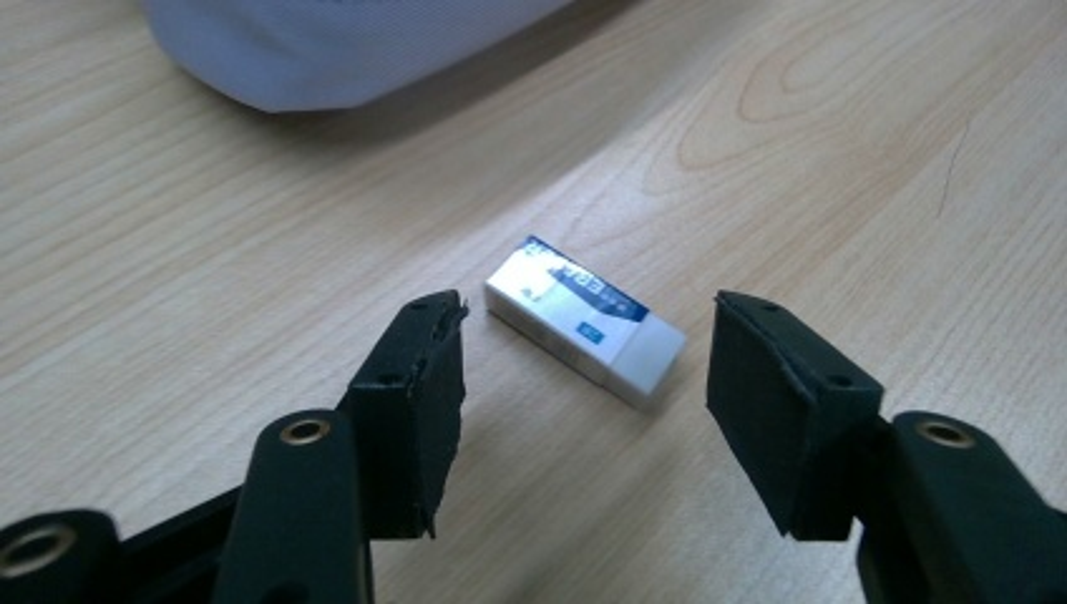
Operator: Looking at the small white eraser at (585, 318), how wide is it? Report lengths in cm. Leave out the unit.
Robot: 1.9
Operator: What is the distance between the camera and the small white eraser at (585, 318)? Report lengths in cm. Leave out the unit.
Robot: 11.7
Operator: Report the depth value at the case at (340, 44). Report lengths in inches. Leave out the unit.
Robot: 4.6
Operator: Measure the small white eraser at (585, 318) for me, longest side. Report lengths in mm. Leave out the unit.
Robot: 42
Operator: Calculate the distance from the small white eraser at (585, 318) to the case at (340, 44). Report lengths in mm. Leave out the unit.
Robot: 78
